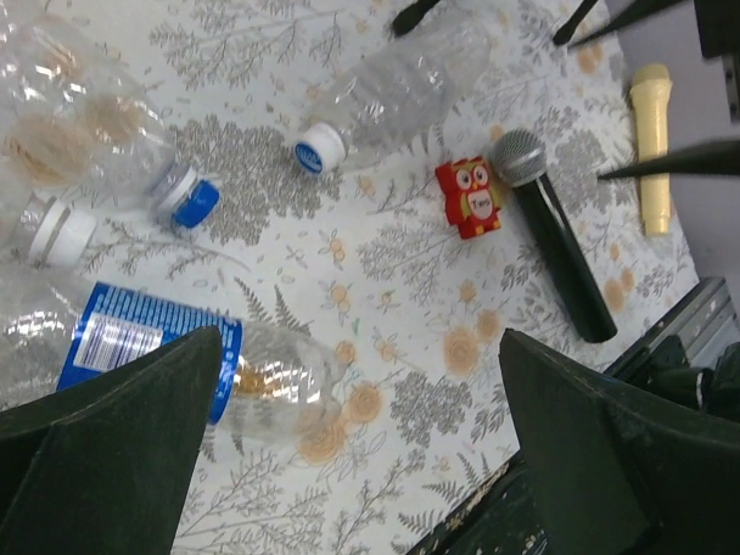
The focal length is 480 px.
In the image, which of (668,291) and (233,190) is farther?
(668,291)

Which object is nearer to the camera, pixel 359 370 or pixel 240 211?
pixel 240 211

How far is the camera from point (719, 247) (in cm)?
72.0

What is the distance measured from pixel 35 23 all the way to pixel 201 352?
0.254 metres

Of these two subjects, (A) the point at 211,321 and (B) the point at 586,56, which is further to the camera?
(B) the point at 586,56

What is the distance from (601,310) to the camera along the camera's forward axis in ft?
1.575

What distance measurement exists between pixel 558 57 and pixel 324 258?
1.398 ft

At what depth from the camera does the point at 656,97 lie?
631 millimetres

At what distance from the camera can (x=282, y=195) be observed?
339 mm

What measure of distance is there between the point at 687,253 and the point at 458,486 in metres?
0.533

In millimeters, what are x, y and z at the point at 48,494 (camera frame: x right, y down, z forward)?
(-48, 32, 69)

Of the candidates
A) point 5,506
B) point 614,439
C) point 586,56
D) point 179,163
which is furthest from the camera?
point 586,56

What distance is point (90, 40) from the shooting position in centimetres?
28.3

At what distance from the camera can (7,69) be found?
0.256 m

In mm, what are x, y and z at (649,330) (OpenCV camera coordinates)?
(350, 66, 596)

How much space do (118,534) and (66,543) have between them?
0.60 inches

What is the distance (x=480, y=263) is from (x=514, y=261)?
49 mm

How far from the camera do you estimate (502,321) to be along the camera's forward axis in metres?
0.446

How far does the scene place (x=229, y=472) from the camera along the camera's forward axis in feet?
0.947

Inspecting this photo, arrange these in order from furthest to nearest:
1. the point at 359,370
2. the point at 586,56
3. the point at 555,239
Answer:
the point at 586,56
the point at 555,239
the point at 359,370

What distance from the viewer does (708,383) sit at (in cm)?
51.2

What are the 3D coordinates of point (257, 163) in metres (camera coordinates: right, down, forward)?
(-0.078, -0.079, 0.333)

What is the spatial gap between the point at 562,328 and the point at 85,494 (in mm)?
487
